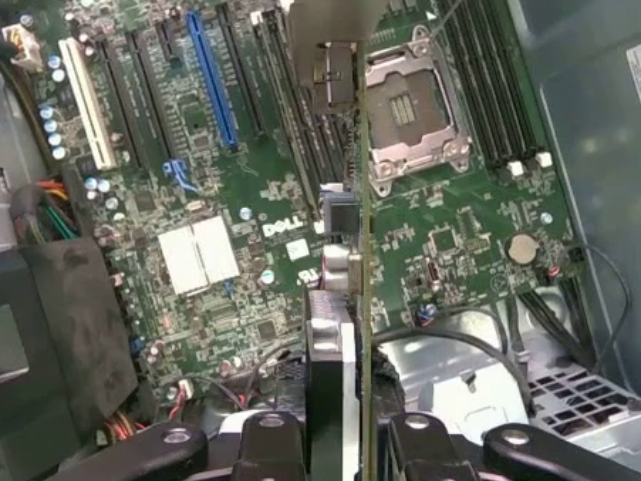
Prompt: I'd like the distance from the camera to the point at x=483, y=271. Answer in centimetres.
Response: 38.6 centimetres

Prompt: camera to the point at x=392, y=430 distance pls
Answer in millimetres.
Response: 108 millimetres

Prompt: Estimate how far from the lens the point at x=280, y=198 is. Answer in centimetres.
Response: 37.2 centimetres

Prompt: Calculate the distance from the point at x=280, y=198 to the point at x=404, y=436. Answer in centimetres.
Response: 27.8 centimetres

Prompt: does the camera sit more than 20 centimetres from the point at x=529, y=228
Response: Yes

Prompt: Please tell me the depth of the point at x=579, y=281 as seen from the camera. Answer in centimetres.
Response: 40.0 centimetres

